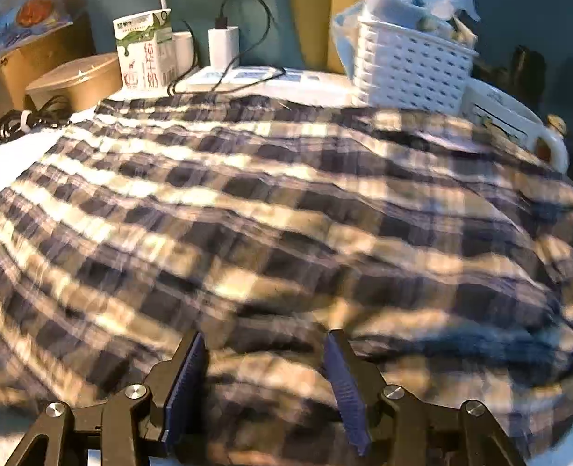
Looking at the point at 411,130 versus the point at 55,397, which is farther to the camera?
the point at 411,130

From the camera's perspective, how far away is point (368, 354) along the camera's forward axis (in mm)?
106

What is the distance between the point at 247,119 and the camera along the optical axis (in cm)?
22.2

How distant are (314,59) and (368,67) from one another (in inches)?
5.51

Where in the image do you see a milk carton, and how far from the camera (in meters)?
[146, 48], 0.270 meters

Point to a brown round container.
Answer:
[76, 78]

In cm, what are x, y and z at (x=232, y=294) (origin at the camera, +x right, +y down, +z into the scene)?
(-2.4, 2.7, 12.3)

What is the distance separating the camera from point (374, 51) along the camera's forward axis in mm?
189

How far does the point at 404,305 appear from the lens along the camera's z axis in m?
0.115

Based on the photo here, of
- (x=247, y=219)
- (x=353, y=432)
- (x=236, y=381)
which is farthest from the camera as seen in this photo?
(x=247, y=219)

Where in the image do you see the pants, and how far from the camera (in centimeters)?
(268, 235), 14.3 centimeters

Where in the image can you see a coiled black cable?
[30,120]

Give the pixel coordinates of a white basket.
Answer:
(412,68)

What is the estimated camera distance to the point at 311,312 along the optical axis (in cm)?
11.9

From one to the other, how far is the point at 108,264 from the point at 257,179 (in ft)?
0.325

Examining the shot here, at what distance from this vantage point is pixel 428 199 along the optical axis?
0.151 metres

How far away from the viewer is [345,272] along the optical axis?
0.424ft

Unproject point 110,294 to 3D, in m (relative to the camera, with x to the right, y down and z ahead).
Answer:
(-0.085, 0.028, 0.119)

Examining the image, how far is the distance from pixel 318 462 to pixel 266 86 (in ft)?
1.040

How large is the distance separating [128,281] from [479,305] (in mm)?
166

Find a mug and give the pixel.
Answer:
[511,124]

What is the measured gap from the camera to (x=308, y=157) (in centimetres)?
18.8

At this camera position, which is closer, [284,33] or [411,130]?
[411,130]
